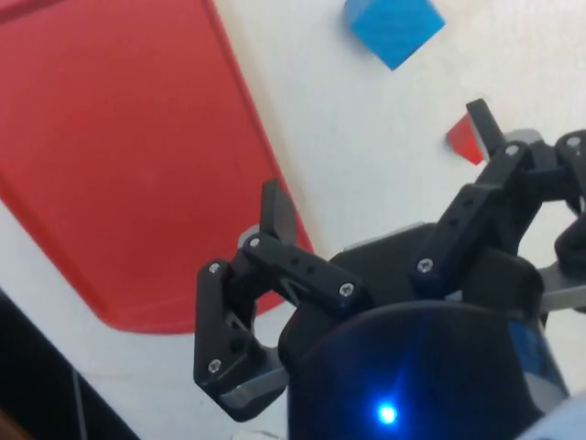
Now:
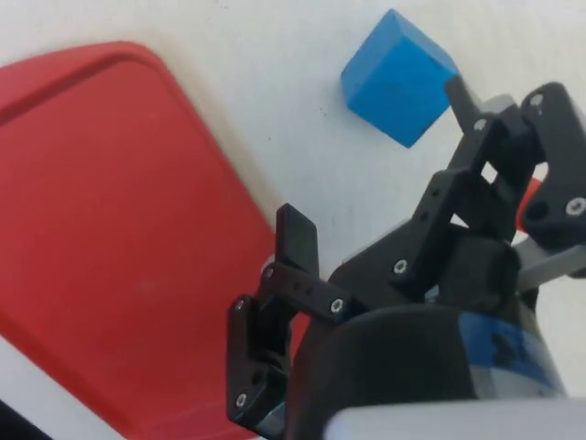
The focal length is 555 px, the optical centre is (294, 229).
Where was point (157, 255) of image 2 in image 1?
[161, 148]
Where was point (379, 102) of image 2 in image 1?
[376, 27]
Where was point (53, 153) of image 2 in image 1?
[88, 40]
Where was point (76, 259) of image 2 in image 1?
[89, 143]
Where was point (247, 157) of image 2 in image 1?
[255, 68]
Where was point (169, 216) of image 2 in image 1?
[179, 113]
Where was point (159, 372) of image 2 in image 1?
[144, 262]
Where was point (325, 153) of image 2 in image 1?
[321, 74]
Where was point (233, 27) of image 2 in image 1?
out of view
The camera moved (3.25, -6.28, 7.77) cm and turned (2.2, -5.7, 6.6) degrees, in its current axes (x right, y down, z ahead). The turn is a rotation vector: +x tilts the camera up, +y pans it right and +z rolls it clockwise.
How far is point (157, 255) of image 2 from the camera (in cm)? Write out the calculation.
Match in image 1: (161, 148)
Lens distortion: small
Without the rotation = (161, 148) rotated by (-2.2, 5.7, -6.6) degrees = (212, 183)
Disparity in y = 183 - 255 = -72 px
Pixels from centre = 183 - 229 = -46 px
Depth = (focal length * move down - pixels from centre * move ahead) / disparity = (555 * (-6.28) - (-46) * 7.77) / (-72) = (-3485.4 - (-357.42)) / (-72) = -3127.98 / (-72) = 43.4 cm
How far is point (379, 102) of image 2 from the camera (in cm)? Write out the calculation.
Match in image 1: (376, 27)
Lens distortion: small
Without the rotation = (376, 27) rotated by (-2.2, 5.7, -6.6) degrees = (409, 36)
Disparity in y = 36 - 102 = -66 px
Pixels from centre = 36 - 229 = -193 px
Depth = (focal length * move down - pixels from centre * move ahead) / disparity = (555 * (-6.28) - (-193) * 7.77) / (-66) = (-3485.4 - (-1499.61)) / (-66) = -1985.79 / (-66) = 30.1 cm
